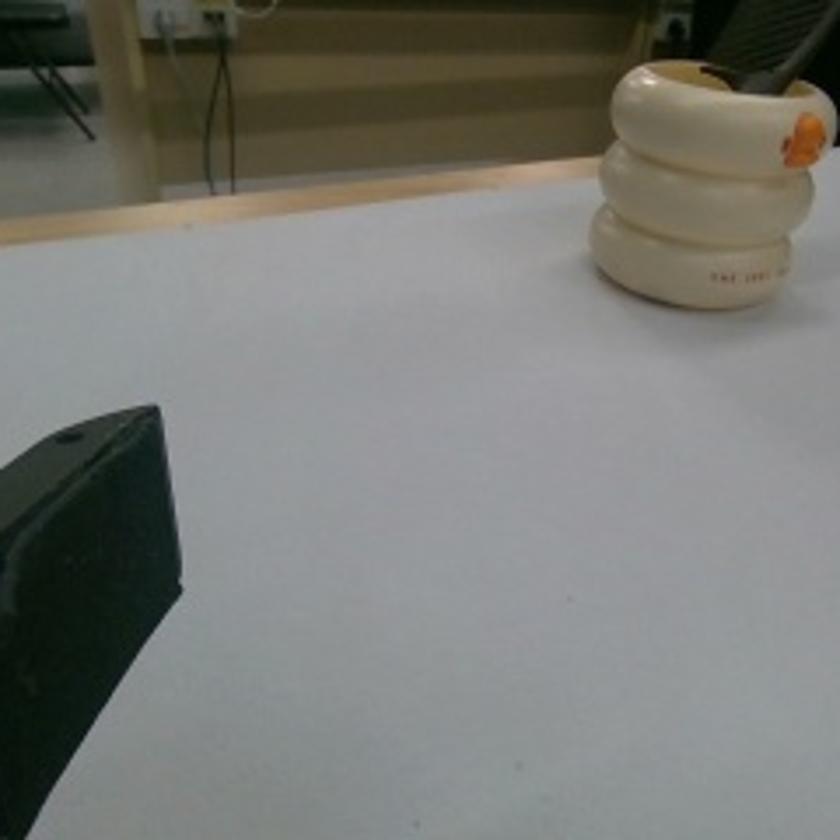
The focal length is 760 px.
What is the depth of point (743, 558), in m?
0.231
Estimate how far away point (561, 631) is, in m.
0.202
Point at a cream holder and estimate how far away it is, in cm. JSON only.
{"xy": [701, 176], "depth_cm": 33.8}
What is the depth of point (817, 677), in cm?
19.6
